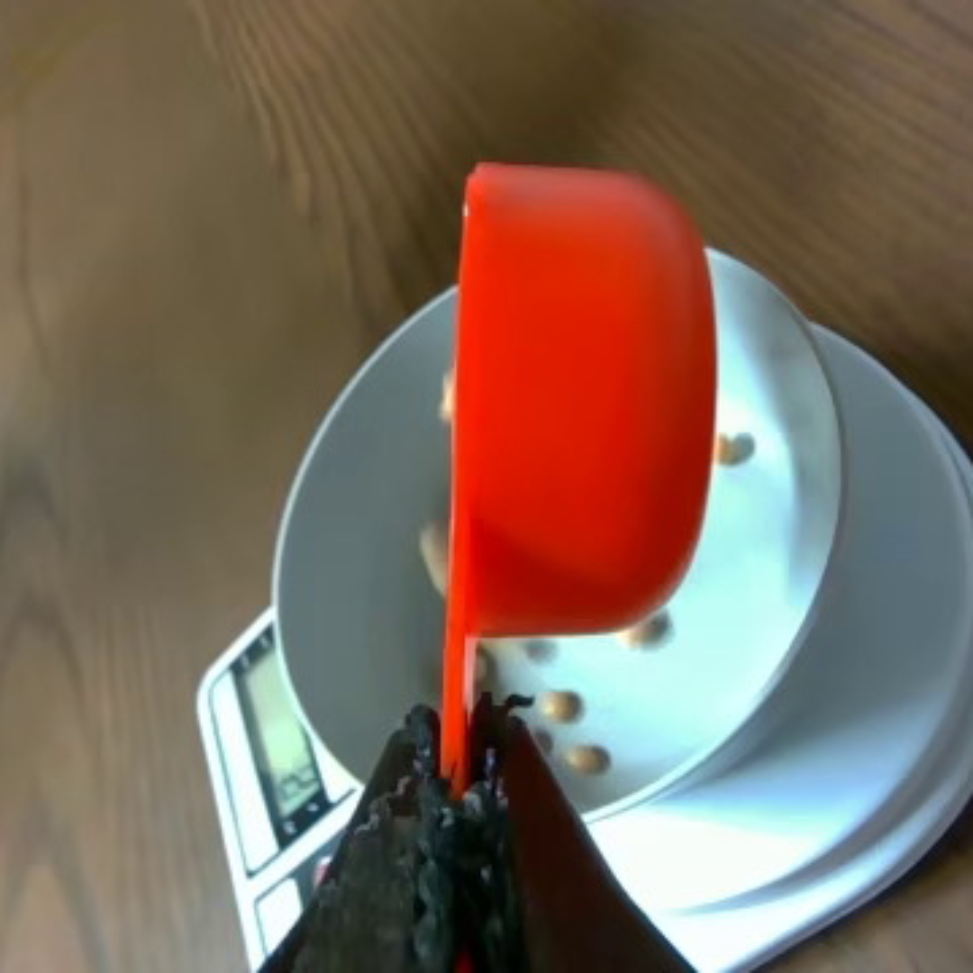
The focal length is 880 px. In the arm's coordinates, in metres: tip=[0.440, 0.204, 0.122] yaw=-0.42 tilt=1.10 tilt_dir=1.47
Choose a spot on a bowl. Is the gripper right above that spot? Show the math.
Bowl: pixel (668, 704)
Where the gripper would land: (703, 909)
Offset right in the picture ≈ 0.004 m
Offset up in the picture ≈ 0.033 m
Picture right, in the arm's axes = (cos(yaw), sin(yaw)) = (cos(-0.42), sin(-0.42)) = (0.913, -0.408)
Picture up, in the arm's axes = (-sin(yaw), cos(yaw)) = (0.408, 0.913)
Move = offset right × picture right + offset up × picture up = 0.004 × (0.913, -0.408) + 0.033 × (0.408, 0.913) = (0.017, 0.028) m
Goal = tip + move = (0.440, 0.204) + (0.017, 0.028) = (0.457, 0.232) m
Length of the move = √(0.017² + 0.028²) = 0.033 m
Lined up (within 0.02 m)? 0.033 ≥ 0.02, so no
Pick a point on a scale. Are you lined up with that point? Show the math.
Scale: pixel (752, 855)
Where the gripper would land: (703, 909)
Offset right in the picture ≈ 0.012 m
Offset up in the picture ≈ 0.008 m
Picture right, in the arm's axes = (cos(yaw), sin(yaw)) = (cos(-0.42), sin(-0.42)) = (0.913, -0.408)
Picture up, in the arm's axes = (-sin(yaw), cos(yaw)) = (0.408, 0.913)
Move = offset right × picture right + offset up × picture up = 0.012 × (0.913, -0.408) + 0.008 × (0.408, 0.913) = (0.014, 0.002) m
Goal = tip + move = (0.440, 0.204) + (0.014, 0.002) = (0.454, 0.206) m
Length of the move = √(0.014² + 0.002²) = 0.014 m
Lined up (within 0.02 m)? 0.014 < 0.02, so yes
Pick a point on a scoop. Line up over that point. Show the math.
Scoop: pixel (585, 333)
Where the gripper would land: (703, 909)
Offset right in the picture ≈ 0.027 m (as if seen from straight overhead; perspective puts the point's pixel left of the landing spot)
Offset up in the picture ≈ 0.044 m
Picture right, in the arm's axes = (cos(yaw), sin(yaw)) = (cos(-0.42), sin(-0.42)) = (0.913, -0.408)
Picture up, in the arm's axes = (-sin(yaw), cos(yaw)) = (0.408, 0.913)
Move = offset right × picture right + offset up × picture up = 0.027 × (0.913, -0.408) + 0.044 × (0.408, 0.913) = (0.043, 0.029) m
Goal = tip + move = (0.440, 0.204) + (0.043, 0.029) = (0.483, 0.233) m
Length of the move = √(0.043² + 0.029²) = 0.052 m
Lined up to begin with (within 0.02 m)? 0.052 ≥ 0.02, so no
